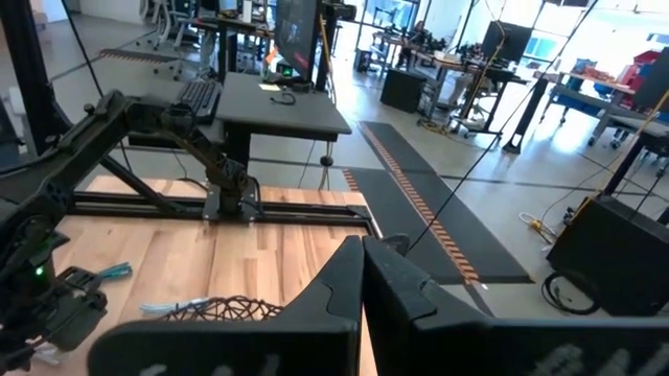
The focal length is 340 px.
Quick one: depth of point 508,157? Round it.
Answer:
15 feet
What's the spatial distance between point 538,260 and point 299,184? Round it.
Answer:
6 feet
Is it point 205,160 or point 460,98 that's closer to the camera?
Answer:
Point 205,160
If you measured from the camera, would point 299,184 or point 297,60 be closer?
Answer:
Point 297,60
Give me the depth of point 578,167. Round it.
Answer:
15 feet
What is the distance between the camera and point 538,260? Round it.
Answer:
8 feet
